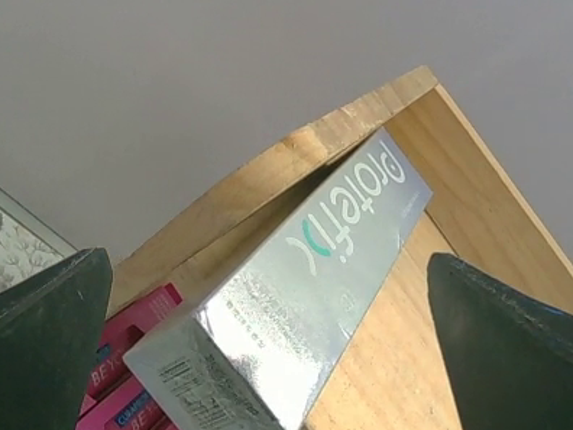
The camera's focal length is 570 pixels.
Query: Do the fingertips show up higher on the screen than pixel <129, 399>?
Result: yes
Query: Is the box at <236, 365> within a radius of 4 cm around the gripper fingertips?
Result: yes
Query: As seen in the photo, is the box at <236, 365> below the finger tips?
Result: yes
